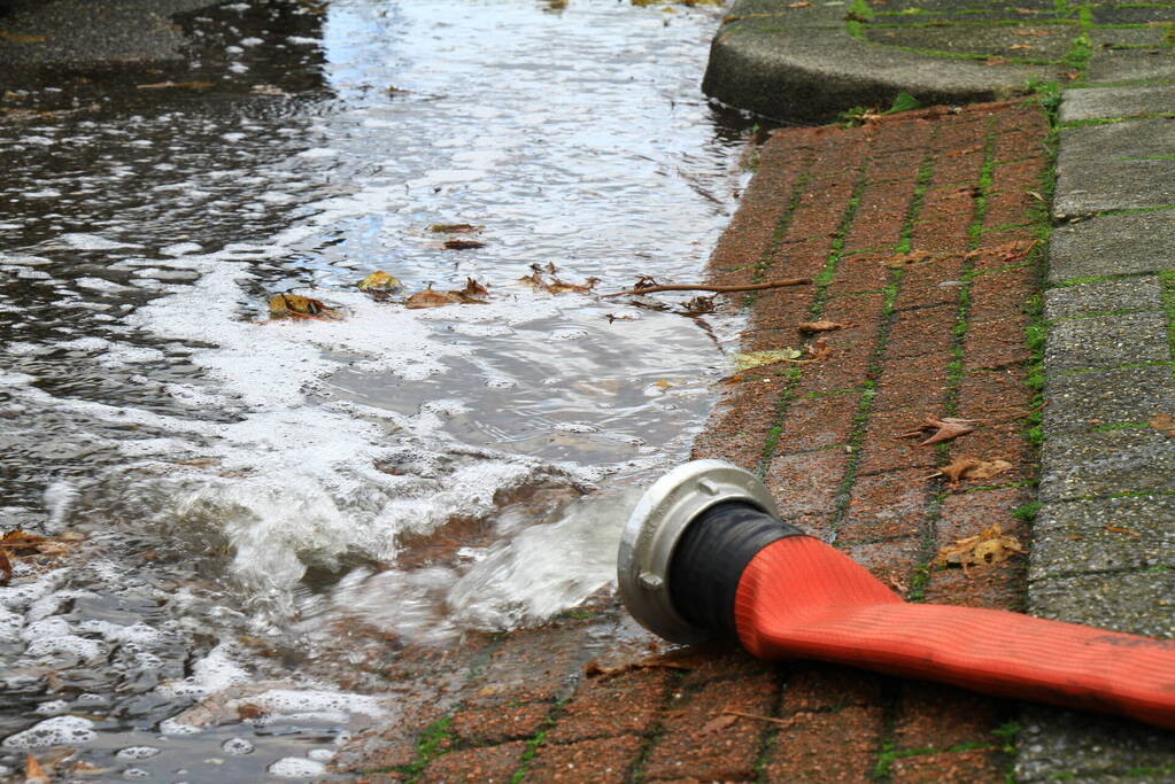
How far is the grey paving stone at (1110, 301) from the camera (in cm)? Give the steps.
Endpoints: (1044, 305), (1161, 291)
Real span ~ 32.7 cm
Apparent span = sqrt((1161 - 1044)**2 + (305 - 291)**2) = 118 px
Focal length ~ 1280 px
Distance = focal length * real span / apparent span = 1280 * 32.7 / 118 = 354.7 cm
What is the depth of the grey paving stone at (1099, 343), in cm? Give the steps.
Endpoints: (1045, 349), (1167, 334)
Real span ~ 31.3 cm
Apparent span = sqrt((1167 - 1045)**2 + (349 - 334)**2) = 123 px
Distance = focal length * real span / apparent span = 1280 * 31.3 / 123 = 325.7 cm
